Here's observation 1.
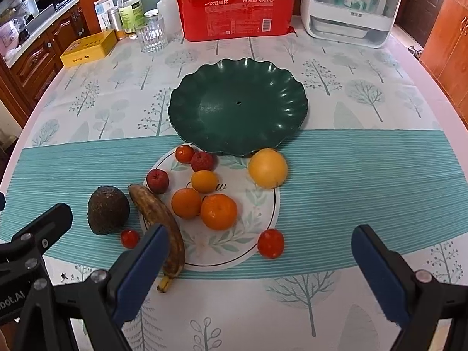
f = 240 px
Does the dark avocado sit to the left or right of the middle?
Left.
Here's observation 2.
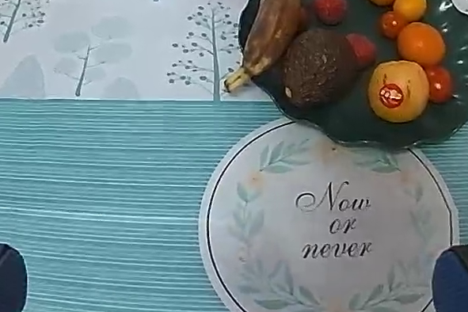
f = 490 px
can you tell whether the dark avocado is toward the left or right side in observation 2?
Right.
